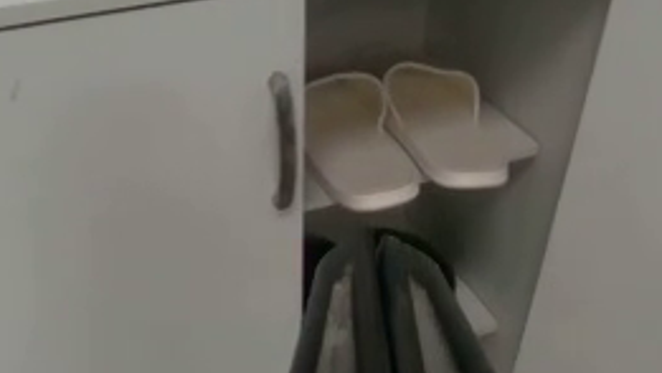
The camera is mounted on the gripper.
How far does pixel 429,77 lie from the point of view of this shot? (Unit: inches) Tell me briefly.
Depth: 26.3 inches.

What depth does the camera see the white slippers at 419,123 at? (Unit: inches) Tell me briefly.
Estimated at 25.5 inches.

What distance is pixel 338,161 from the camera at? (Unit: inches) Tell me briefly.
Close to 23.8 inches.

Depth-wise, pixel 130,123 or pixel 328,163: which comes first? Answer in a sentence.
Pixel 130,123 is nearer.

Give the 3D distance separating pixel 130,123 and pixel 328,163. (Unit: inches) Tell me briefly.
Looks like 8.2 inches.

Can you tell how far pixel 26,87 is from the camera? (Unit: inches) Answer in a sentence.
That's 15.1 inches.

Relative to pixel 173,123, how far back does pixel 622,318 sit? (Unit: inches) Tell me briefly.
Roughly 8.8 inches farther from the camera.

